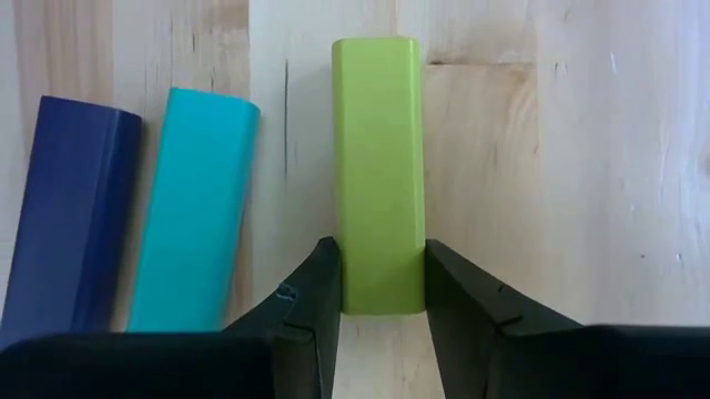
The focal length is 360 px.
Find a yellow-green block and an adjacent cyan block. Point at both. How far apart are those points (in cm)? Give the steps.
Yellow-green block: at (375, 62), depth ≈ 9.2 cm
Adjacent cyan block: at (201, 181), depth ≈ 9.4 cm
Difference in the image plane ≈ 5.5 cm
Depth difference = 9.4 − 9.2 = 0.2 cm
Distance = √(difference in the image plane² + depth difference²) = √(5.5² + 0.2²) = 5.5 cm
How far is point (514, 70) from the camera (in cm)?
10.7
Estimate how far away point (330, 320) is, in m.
0.073
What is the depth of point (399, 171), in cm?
9.2
